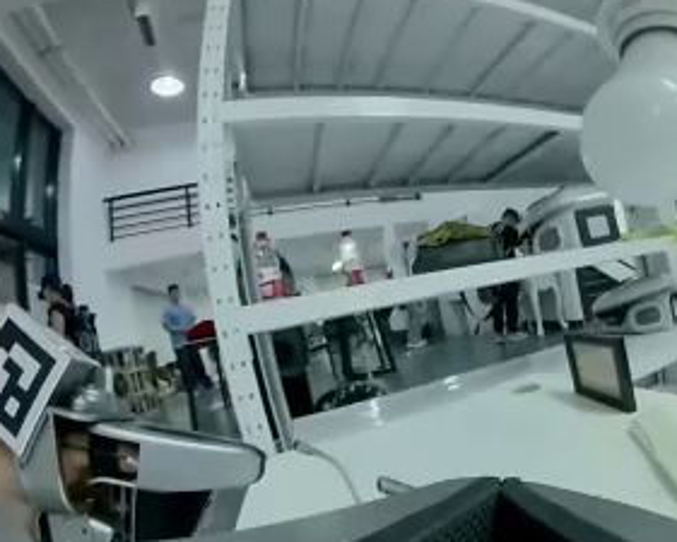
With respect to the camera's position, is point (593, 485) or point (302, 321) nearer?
point (593, 485)

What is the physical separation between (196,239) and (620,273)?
6.867 metres

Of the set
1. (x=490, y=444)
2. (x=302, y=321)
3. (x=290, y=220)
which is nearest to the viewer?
(x=490, y=444)

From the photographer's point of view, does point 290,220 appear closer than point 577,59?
No

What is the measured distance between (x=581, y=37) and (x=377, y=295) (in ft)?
3.957

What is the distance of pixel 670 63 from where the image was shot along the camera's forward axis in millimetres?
73

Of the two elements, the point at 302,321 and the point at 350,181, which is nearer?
the point at 302,321

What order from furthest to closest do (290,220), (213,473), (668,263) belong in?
(290,220), (668,263), (213,473)

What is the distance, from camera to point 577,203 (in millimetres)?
1039

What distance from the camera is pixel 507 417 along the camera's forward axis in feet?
1.647

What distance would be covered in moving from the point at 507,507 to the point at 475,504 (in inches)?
0.45

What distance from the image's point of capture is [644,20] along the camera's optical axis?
0.262 feet

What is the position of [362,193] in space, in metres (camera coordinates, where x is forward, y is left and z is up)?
(1.390, -0.081, 0.286)

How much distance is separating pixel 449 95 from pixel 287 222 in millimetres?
5035

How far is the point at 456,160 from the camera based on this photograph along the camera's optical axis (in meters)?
1.198

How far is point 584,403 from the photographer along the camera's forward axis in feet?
1.440

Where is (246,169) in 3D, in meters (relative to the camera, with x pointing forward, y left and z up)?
(1.095, 0.266, 0.281)

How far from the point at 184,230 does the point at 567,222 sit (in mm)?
6889

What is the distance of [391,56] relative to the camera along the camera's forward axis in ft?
4.021

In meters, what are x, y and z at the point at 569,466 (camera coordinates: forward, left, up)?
(0.298, -0.227, -0.213)

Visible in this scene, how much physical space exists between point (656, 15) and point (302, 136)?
2.973ft

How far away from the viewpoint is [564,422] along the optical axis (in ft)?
1.326

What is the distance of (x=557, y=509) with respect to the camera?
71 mm
